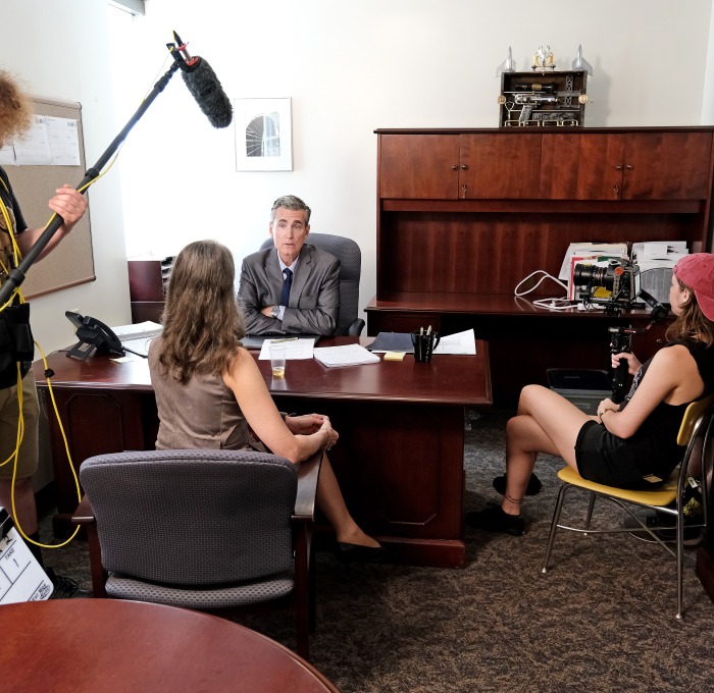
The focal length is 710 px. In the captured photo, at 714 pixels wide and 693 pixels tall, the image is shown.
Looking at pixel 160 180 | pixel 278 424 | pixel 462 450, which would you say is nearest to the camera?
pixel 278 424

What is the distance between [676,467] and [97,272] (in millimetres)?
2889

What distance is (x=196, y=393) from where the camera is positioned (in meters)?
1.94

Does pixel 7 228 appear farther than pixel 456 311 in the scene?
No

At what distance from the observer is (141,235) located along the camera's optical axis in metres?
4.79

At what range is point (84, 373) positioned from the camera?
265cm

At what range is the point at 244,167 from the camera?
180 inches

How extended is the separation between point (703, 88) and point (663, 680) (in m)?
3.40

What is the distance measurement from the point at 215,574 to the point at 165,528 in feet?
0.55

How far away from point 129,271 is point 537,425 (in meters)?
2.53

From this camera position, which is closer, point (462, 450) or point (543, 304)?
point (462, 450)

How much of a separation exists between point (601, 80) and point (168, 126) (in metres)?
2.70

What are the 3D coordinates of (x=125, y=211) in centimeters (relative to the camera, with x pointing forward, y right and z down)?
(468, -153, -89)

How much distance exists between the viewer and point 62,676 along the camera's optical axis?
0.97 metres

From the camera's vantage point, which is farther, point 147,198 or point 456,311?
point 147,198

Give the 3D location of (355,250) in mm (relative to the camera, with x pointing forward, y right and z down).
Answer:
(3805, -8, -518)

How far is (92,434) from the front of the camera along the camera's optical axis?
2.77 metres

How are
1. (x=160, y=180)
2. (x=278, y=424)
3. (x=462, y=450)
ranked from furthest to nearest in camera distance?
(x=160, y=180) → (x=462, y=450) → (x=278, y=424)

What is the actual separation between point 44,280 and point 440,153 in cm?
222

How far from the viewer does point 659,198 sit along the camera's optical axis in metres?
3.94

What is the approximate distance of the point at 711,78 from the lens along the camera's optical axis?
3.98 meters

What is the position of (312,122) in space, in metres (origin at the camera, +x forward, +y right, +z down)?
(4.46, -0.28, -1.41)

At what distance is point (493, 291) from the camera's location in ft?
14.9
